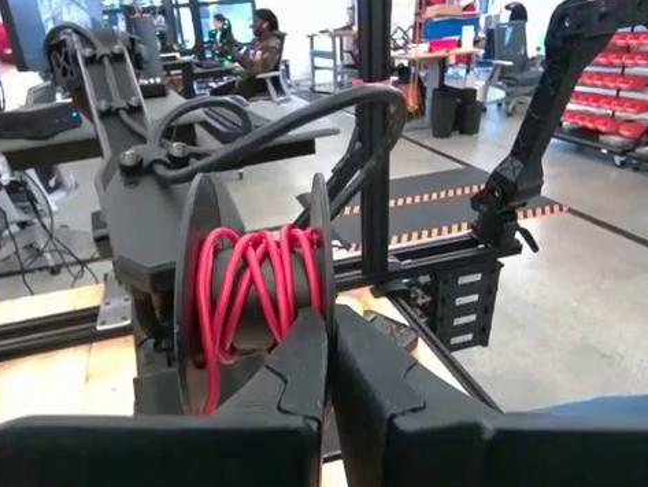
- nearer the camera, point 385,294 or point 587,124: point 385,294
- viewer distance to point 433,174: 3.64 meters
- camera-nearest of point 585,54 and point 489,76: point 585,54
- point 433,174 to point 274,158 straight line: 2.76 meters
- measured depth of point 40,258: 2.52 meters
- viewer distance to point 274,158: 1.09 meters
- est. distance point 385,294 to point 489,76: 4.95 meters
